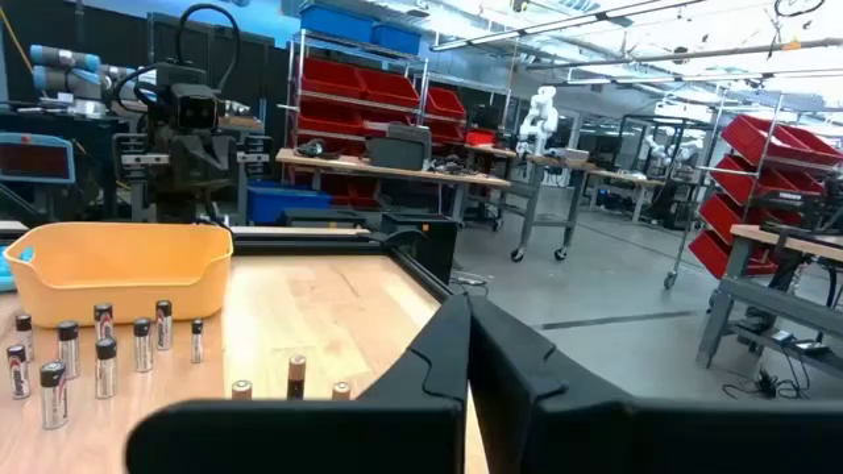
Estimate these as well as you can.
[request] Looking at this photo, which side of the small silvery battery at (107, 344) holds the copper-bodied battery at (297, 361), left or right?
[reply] Right
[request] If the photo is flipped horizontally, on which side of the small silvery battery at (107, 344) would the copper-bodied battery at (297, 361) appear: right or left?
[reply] Left
